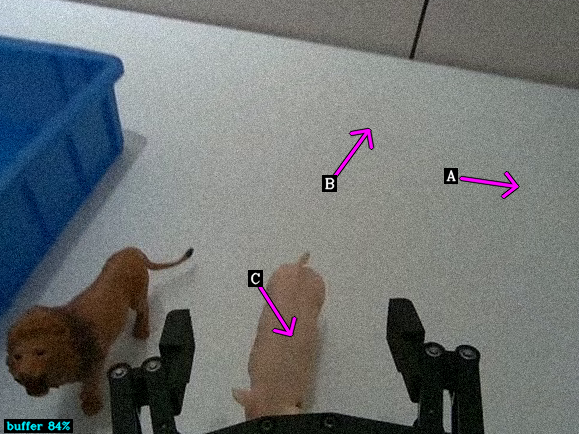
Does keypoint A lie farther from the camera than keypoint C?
Yes.
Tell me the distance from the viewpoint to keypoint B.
Around 0.400 m.
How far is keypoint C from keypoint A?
0.242 m
